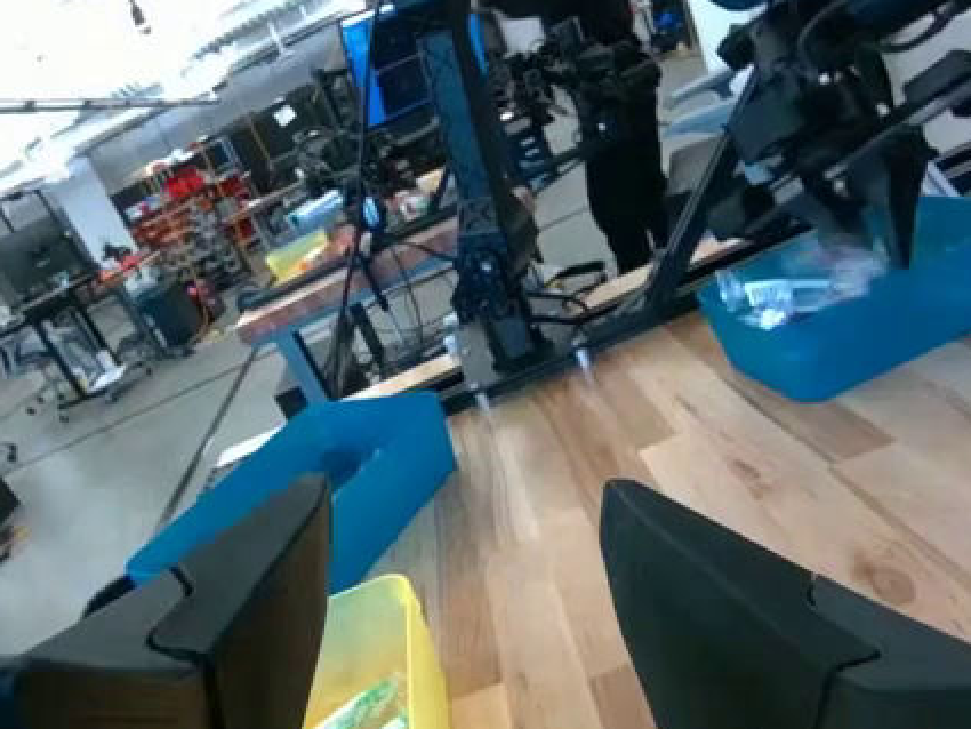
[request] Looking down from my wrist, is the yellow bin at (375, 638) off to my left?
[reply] Yes
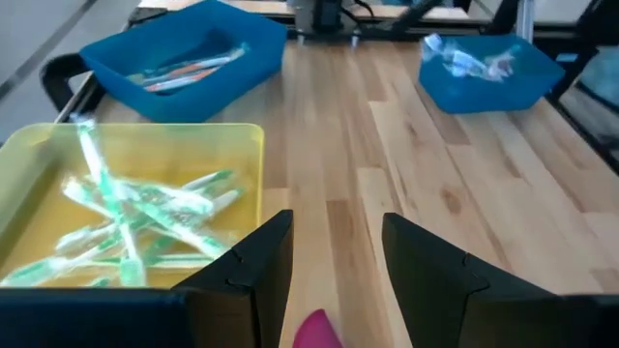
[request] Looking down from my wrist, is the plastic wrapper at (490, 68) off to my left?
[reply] No
